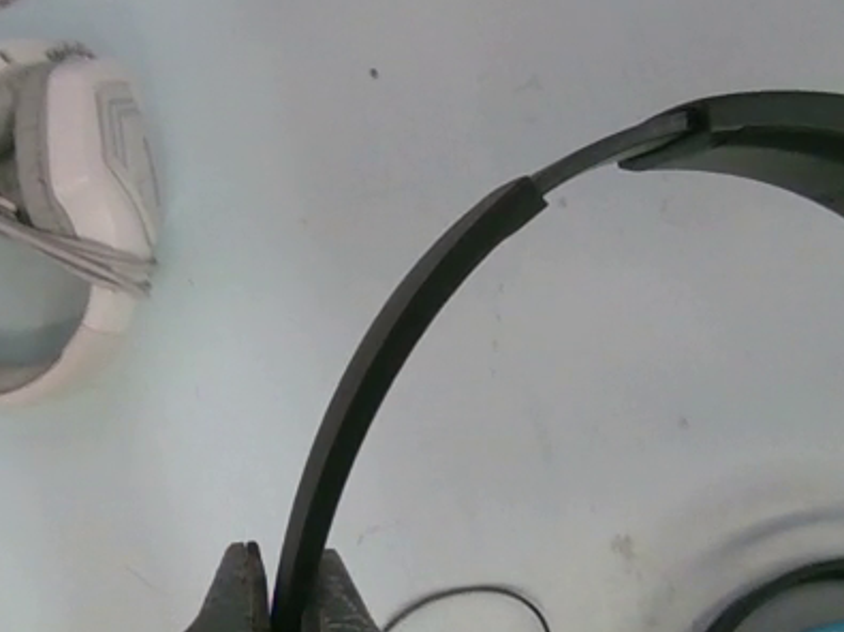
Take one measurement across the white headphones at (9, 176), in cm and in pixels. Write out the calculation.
True span ~ 19.5 cm
Edges: (9, 43), (9, 404)
Span in pixels = 404 - 43 = 361 px
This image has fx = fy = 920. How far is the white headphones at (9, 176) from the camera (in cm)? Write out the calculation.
Distance from the camera = focal length * true span / span in pixels = 920 * 19.5 / 361 = 49.7 cm
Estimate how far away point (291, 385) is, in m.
0.523
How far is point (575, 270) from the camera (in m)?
0.494
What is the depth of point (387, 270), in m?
0.517
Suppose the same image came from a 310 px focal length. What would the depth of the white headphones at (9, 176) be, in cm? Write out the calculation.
Distance from the camera = focal length * true span / span in pixels = 310 * 19.5 / 361 = 16.7 cm
